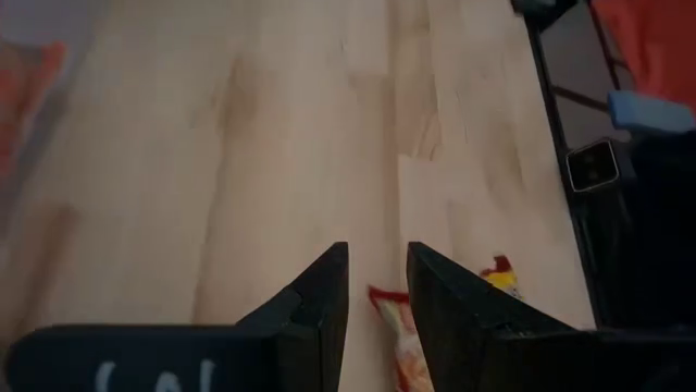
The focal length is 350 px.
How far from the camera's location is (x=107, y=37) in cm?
24.4

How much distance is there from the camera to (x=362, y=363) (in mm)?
230

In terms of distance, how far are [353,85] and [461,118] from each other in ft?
0.380

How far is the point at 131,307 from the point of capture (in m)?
0.194

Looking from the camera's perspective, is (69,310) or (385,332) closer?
(69,310)

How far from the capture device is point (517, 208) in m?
0.335

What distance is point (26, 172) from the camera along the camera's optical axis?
198mm

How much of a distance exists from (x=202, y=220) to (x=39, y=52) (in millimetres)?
128

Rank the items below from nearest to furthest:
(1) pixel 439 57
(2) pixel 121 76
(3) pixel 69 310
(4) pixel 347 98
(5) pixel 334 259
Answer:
(5) pixel 334 259 → (3) pixel 69 310 → (2) pixel 121 76 → (4) pixel 347 98 → (1) pixel 439 57

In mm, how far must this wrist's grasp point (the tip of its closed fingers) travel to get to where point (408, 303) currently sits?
129

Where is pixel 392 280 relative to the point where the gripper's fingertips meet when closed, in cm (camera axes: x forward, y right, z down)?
(15.0, 2.0, 4.1)

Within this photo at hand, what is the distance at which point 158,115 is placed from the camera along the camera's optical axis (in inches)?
9.38

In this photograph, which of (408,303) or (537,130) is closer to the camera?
(408,303)

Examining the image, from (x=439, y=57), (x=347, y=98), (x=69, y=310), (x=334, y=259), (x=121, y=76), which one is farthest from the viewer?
(x=439, y=57)

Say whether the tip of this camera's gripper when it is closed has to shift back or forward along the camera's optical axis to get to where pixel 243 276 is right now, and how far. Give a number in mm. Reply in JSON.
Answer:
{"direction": "forward", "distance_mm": 113}

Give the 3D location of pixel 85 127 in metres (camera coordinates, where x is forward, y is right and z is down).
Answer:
(0.218, -0.166, -0.044)

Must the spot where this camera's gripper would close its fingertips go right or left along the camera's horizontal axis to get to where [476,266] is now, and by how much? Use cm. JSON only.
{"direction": "right", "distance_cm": 9.5}

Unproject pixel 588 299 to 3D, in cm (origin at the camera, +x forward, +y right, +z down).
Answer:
(32.8, 22.4, 9.5)

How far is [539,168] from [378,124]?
7.38 inches

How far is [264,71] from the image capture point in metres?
0.283

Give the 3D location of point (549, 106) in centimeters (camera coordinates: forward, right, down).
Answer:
(41.5, 23.7, -11.0)

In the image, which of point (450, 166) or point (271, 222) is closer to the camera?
point (271, 222)

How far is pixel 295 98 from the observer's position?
285 millimetres

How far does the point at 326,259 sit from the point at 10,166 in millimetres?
198

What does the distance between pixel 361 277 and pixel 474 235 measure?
0.376 feet

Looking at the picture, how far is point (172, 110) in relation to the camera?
0.797 feet

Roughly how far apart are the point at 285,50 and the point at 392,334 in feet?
0.795
